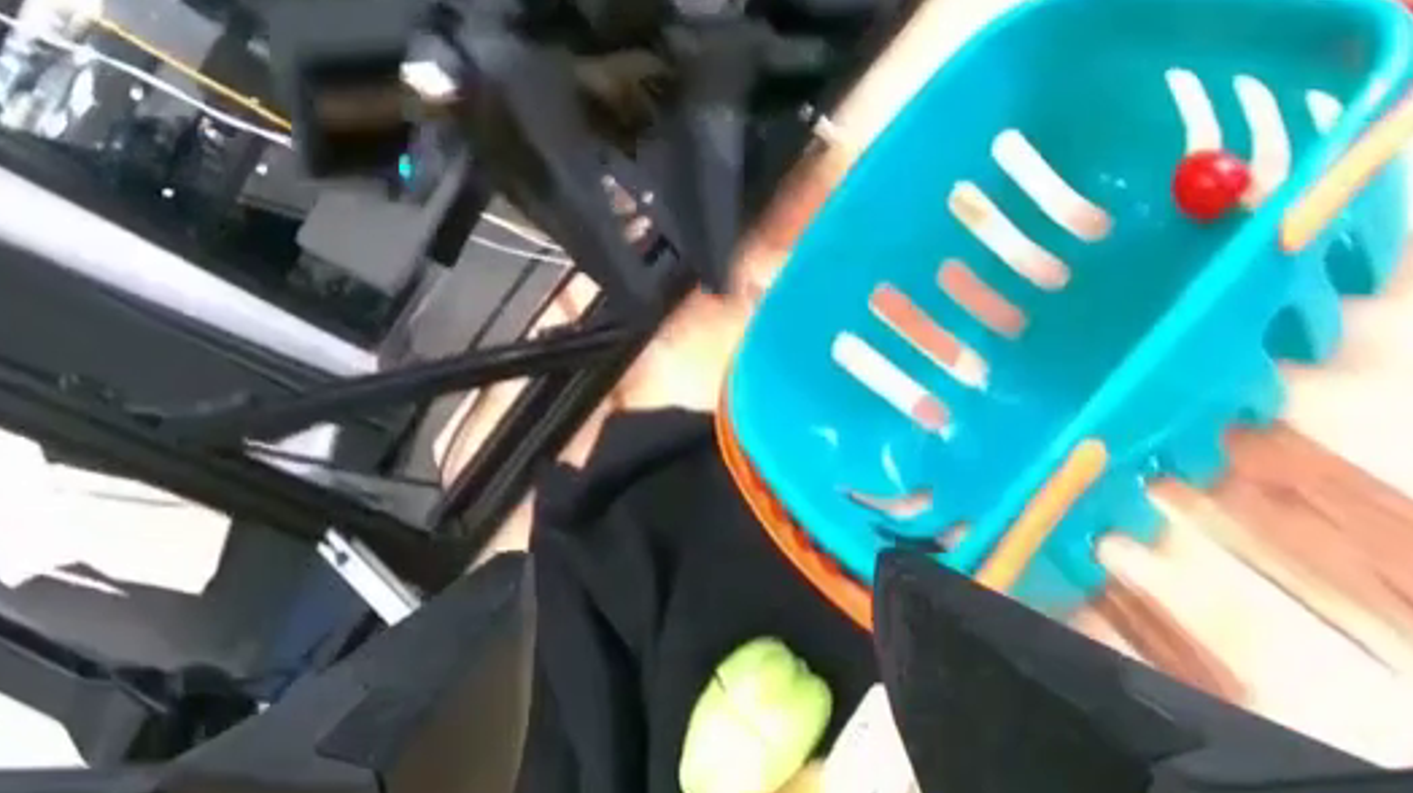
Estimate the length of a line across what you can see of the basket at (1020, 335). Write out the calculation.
True size ≈ 17.0 cm
Edge pixels: (925, 90), (1274, 416)
Size in the image = √((1274 - 925)² + (416 - 90)²) = 478 px
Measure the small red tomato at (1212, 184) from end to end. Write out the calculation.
True size ≈ 2.6 cm
Edge pixels: (1212, 149), (1212, 219)
Size in the image = 219 - 149 = 70 px
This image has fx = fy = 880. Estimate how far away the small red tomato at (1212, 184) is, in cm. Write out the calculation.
Depth = focal length × true size / size in the image = 880 × 2.6 / 70 = 32.7 cm
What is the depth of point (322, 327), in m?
3.309
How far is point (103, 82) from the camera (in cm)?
266.3
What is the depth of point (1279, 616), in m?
0.267
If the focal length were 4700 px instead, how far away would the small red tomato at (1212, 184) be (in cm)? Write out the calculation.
Depth = focal length × true size / size in the image = 4700 × 2.6 / 70 = 174.6 cm
